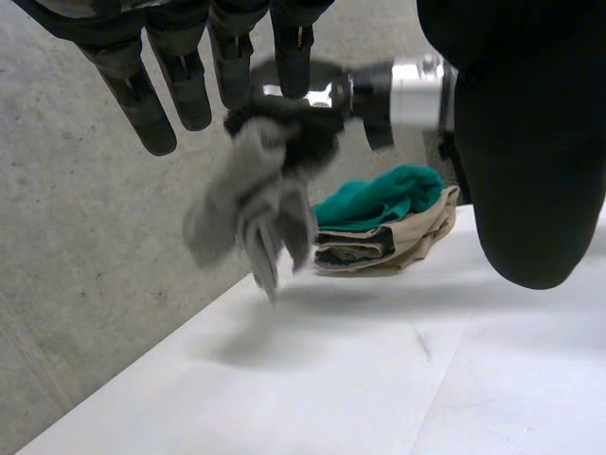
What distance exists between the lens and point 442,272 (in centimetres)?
53.2

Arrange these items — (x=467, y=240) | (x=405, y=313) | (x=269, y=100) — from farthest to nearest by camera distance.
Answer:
(x=467, y=240), (x=405, y=313), (x=269, y=100)

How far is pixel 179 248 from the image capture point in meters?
0.759

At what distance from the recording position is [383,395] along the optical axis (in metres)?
0.361

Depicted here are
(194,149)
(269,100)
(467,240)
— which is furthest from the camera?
(194,149)

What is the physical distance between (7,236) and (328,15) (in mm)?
1112

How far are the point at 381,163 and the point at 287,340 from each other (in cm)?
99.6

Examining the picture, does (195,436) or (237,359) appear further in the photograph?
(237,359)

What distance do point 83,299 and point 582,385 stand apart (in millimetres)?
678

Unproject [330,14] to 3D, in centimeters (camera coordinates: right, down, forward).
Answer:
(9.0, -71.9, 122.9)

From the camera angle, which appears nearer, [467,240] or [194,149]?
[467,240]

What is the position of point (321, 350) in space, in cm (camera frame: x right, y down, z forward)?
(2.2, 15.1, 46.9)

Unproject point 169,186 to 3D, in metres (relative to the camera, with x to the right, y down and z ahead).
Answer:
(-0.274, -0.090, 0.754)

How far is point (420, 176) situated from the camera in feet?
2.036

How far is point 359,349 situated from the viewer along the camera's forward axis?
1.453 feet

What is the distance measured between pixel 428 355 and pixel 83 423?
1.629 feet

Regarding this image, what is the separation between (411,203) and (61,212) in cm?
58.4

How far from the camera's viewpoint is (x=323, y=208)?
66.6cm

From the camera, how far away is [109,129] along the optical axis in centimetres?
67.8

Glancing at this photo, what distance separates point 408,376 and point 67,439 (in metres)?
0.476

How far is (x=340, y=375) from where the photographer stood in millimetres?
411

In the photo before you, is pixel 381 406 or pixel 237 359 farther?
pixel 237 359

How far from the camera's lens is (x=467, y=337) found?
0.391 metres
